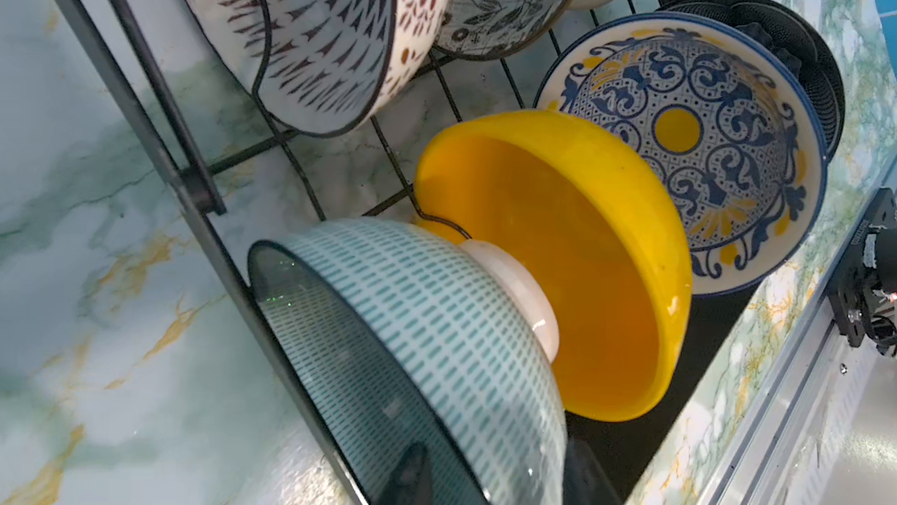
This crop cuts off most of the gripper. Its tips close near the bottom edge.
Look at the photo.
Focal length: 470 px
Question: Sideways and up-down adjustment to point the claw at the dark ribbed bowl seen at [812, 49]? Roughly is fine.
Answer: 6 in right, 2 in up.

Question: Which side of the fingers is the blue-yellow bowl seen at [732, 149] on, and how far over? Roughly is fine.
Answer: 5 in right.

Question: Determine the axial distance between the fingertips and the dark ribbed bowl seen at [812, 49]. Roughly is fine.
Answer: 6 in.

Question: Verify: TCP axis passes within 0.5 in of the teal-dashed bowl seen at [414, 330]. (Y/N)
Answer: N.

